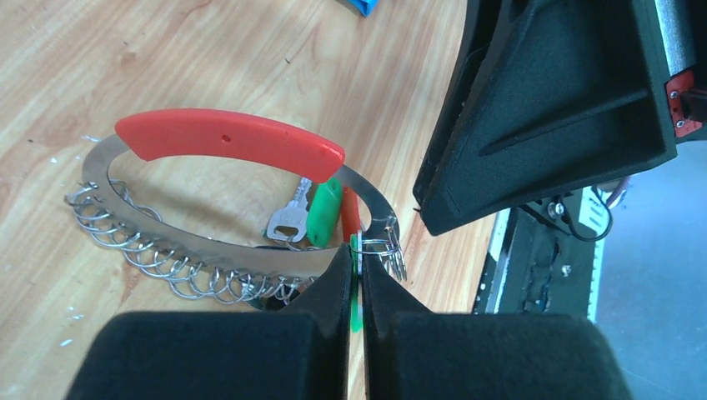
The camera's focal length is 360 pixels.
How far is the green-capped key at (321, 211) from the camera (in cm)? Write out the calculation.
Physical span ≈ 1.6 cm
Edges: (310, 208), (337, 216)
Apparent span = √((337 − 310)² + (216 − 208)²) = 28 px
Distance = focal length × physical span ÷ apparent span = 360 × 1.6 ÷ 28 = 20.6 cm
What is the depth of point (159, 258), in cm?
17.7
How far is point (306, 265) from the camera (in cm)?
17.3
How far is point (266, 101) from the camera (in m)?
0.218
